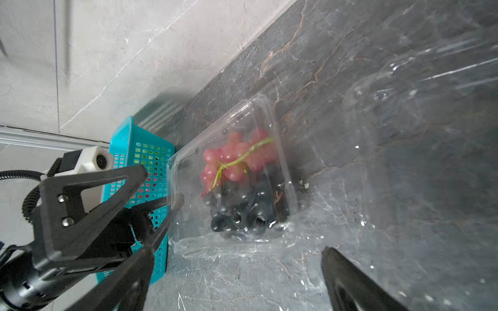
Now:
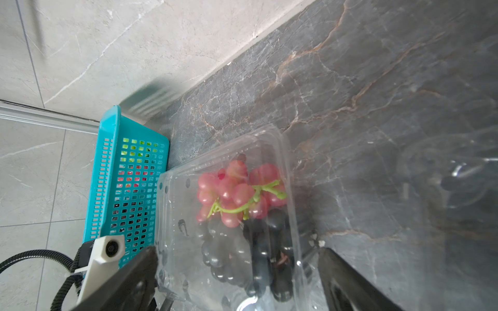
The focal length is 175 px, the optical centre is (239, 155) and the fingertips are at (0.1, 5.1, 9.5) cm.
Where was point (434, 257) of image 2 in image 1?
[379, 166]
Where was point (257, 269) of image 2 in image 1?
[258, 207]
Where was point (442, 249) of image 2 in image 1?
[384, 158]
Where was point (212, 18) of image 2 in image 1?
[206, 36]
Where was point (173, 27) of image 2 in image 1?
[176, 47]
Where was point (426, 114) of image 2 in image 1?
[361, 73]
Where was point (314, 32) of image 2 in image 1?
[283, 35]
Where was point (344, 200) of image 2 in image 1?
[318, 147]
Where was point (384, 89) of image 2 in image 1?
[333, 63]
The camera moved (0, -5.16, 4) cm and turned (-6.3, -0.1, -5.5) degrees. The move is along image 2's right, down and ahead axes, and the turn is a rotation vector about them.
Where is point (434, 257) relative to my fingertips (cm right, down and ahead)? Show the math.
Match in image 1: (379, 166)
Lens distortion: small
Without the rotation = (379, 166) rotated by (6.3, 0.1, 5.5) degrees = (378, 160)
Shift in y = 160 - 257 = -97 px
Pixels from centre = 160 - 155 = 5 px
Depth = (focal length · move down - pixels from centre · move ahead) / shift = (175 · (-5.16) - 5 · 4) / (-97) = (-903 - 20) / (-97) = -923 / (-97) = 9.5 cm
Right of the camera ≈ 10.6 cm
Down from the camera ≈ 5.2 cm
From the fingertips = (right, down, depth) - fingertips = (10.6, 5.2, 9.5) - (0.1, 5.1, 9.5) = (10.5, 0.1, 0.0) cm
Is that point where the fingertips would close? no
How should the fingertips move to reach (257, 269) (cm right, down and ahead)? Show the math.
Match in image 1: (258, 207)
Lens distortion: small
Without the rotation = (258, 207) rotated by (6.3, 0.1, 5.5) degrees = (254, 188)
Shift in y = 188 - 269 = -81 px
Pixels from centre = 188 - 155 = 33 px
Depth = (focal length · move down - pixels from centre · move ahead) / shift = (175 · (-5.16) - 33 · 4) / (-81) = (-903 - 132) / (-81) = -1035 / (-81) = 12.8 cm
Right of the camera ≈ 1.3 cm
Down from the camera ≈ 7.8 cm
From the fingertips = (right, down, depth) - fingertips = (1.3, 7.8, 12.8) - (0.1, 5.1, 9.5) = (1.2, 2.7, 3.3) cm
Is that point where the fingertips would close? no
